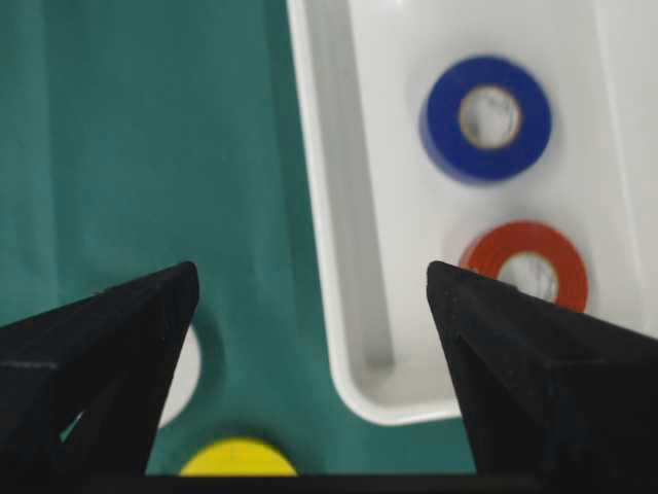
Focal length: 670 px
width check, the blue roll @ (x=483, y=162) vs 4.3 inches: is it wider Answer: No.
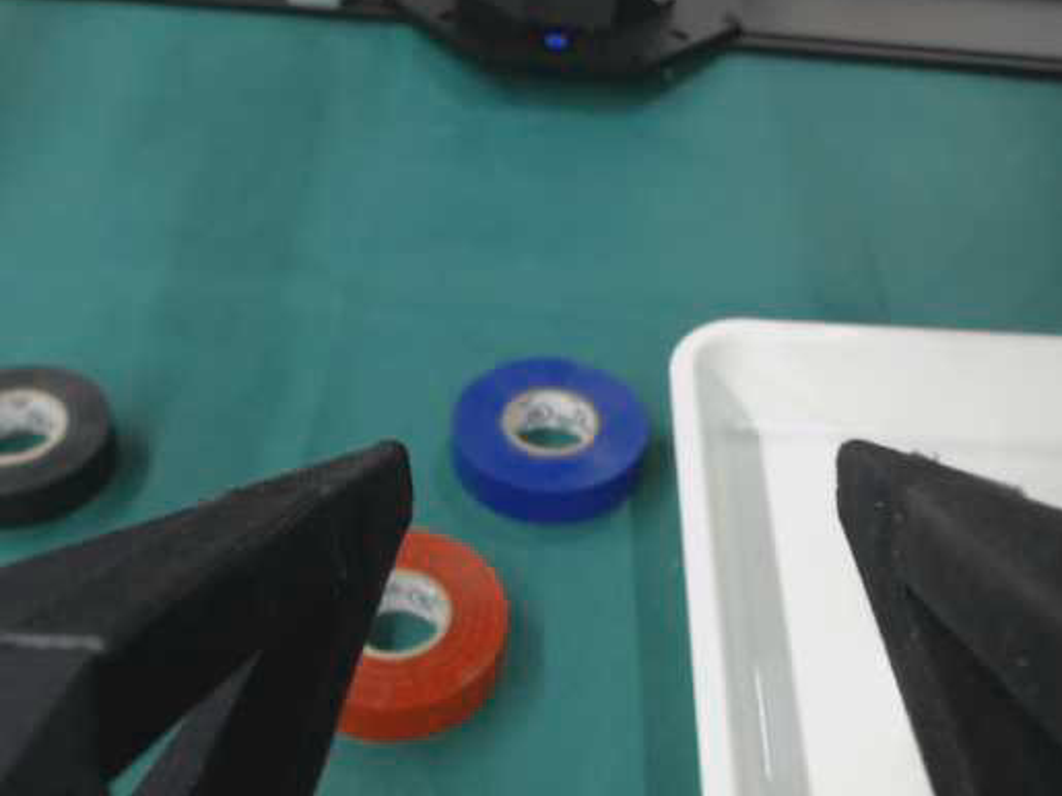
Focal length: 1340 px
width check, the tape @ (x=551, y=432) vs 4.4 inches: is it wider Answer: No.
